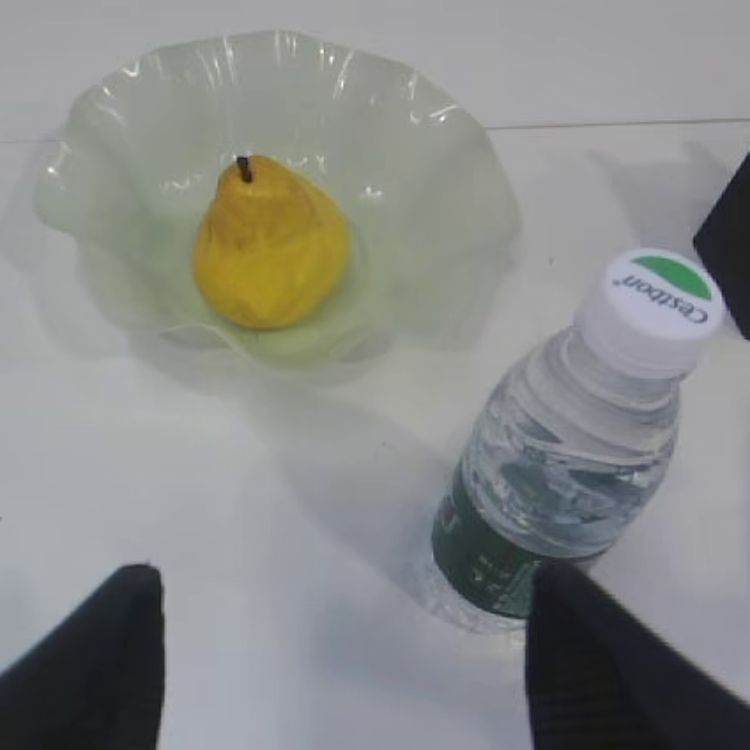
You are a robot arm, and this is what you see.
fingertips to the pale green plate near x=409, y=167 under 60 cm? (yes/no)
yes
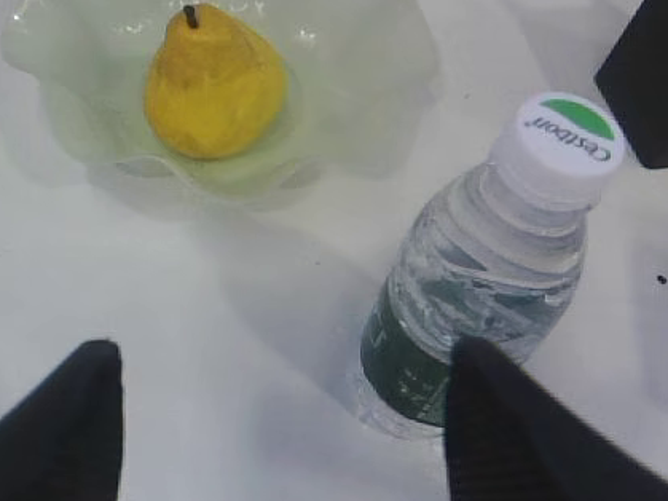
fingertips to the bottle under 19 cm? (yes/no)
yes
